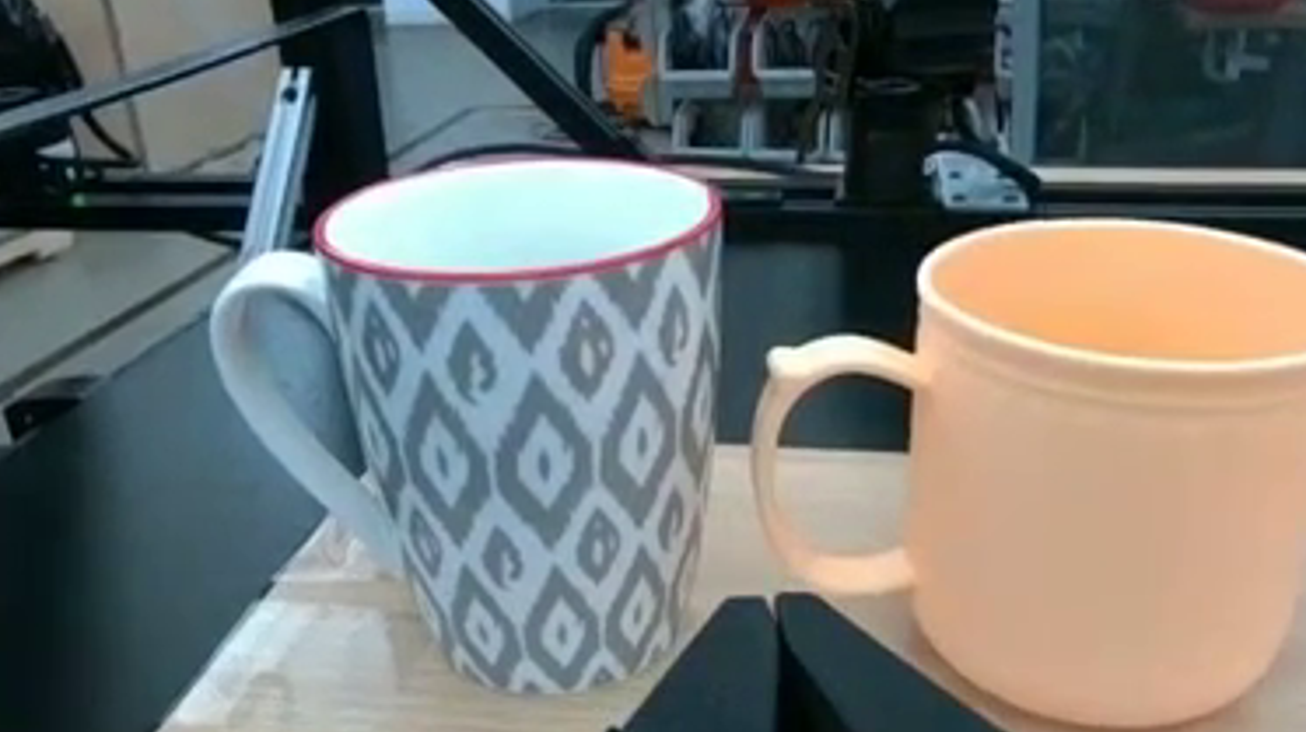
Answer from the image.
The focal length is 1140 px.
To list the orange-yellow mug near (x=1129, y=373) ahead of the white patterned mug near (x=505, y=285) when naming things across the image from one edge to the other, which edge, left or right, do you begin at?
right
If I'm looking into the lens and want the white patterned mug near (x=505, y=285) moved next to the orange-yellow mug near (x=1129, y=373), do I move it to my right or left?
left
